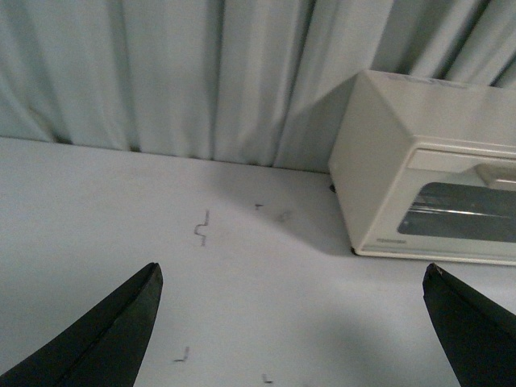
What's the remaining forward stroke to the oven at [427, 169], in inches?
The oven at [427, 169] is 9 in ahead.

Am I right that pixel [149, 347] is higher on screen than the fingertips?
No.

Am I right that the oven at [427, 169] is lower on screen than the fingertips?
No.

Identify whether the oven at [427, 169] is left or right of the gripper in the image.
Should be right.

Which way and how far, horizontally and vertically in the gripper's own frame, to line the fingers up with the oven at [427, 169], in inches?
It's 7 in to the right and 3 in down.

